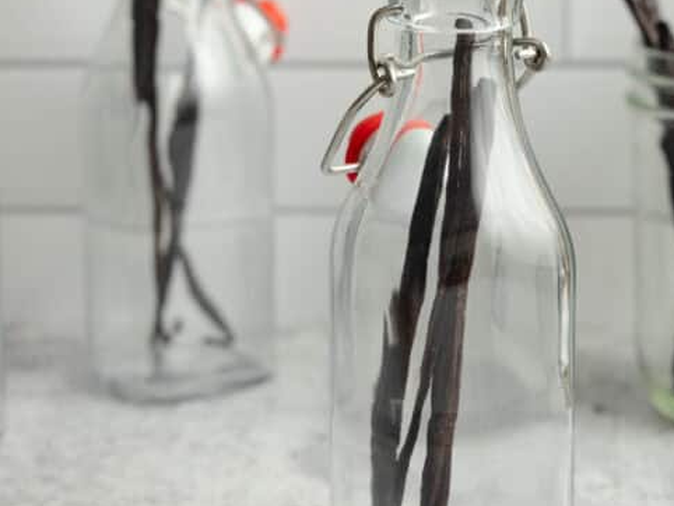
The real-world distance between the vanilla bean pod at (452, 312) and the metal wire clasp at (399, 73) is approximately 7 cm.
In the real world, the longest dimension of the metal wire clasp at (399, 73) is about 7 cm.
